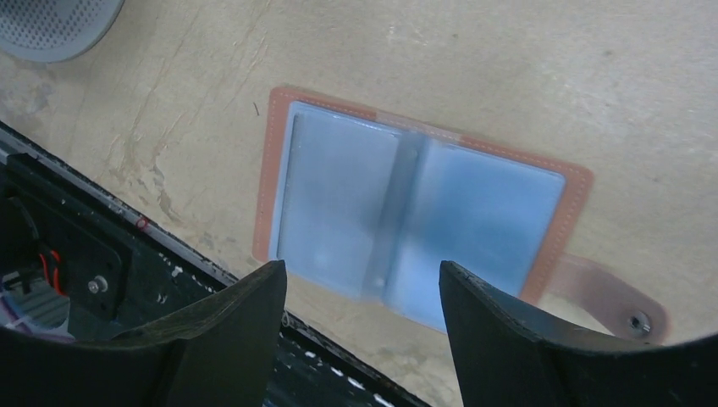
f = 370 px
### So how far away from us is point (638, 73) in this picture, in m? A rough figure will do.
In camera coordinates, point (638, 73) has a depth of 0.14 meters.

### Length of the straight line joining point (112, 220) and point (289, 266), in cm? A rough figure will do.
The real-world distance between point (112, 220) and point (289, 266) is approximately 15 centimeters.

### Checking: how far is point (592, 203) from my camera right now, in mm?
From the lens, point (592, 203) is about 162 millimeters away.

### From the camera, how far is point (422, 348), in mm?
Seen from the camera, point (422, 348) lies at a depth of 213 millimeters.

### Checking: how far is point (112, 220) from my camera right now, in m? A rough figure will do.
Point (112, 220) lies at roughly 0.26 meters from the camera.

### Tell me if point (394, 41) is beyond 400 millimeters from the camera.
No.

